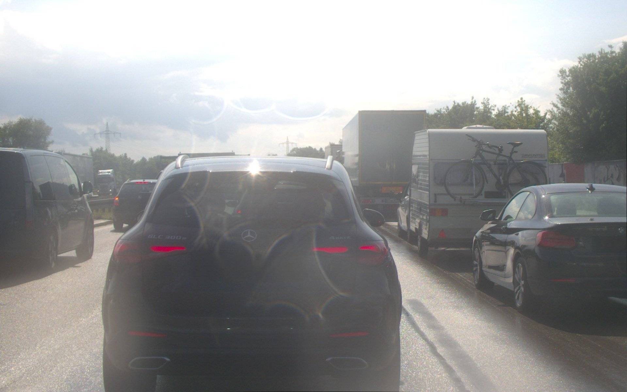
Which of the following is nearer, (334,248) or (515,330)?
(334,248)

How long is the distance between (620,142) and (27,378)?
53.0 metres

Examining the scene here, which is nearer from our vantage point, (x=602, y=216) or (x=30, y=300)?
(x=602, y=216)

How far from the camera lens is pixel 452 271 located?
777 inches

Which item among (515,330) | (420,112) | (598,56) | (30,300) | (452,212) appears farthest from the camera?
(598,56)

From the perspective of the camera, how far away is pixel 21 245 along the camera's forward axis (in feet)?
53.7

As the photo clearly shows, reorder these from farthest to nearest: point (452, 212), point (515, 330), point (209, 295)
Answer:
point (452, 212) → point (515, 330) → point (209, 295)

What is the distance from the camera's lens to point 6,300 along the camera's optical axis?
534 inches

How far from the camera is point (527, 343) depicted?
34.0ft

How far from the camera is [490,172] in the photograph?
19.2 metres

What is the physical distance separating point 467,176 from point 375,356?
13.6 m

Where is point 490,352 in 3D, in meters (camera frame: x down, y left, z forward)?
(1.37, -1.54, 9.62)

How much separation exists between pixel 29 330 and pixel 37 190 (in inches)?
231

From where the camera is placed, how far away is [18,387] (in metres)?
8.03

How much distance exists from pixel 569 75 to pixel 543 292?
180 feet

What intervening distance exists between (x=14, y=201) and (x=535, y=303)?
26.5 ft

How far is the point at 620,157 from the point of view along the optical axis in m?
58.8

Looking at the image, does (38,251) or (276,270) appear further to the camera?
(38,251)

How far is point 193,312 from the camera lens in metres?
6.33

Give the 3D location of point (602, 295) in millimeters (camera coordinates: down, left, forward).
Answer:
(1046, -2955, 11368)

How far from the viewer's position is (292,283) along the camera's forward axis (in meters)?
6.38

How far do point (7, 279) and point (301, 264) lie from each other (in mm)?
11056

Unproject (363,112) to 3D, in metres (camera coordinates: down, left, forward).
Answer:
(-2.94, -1.96, 41.77)
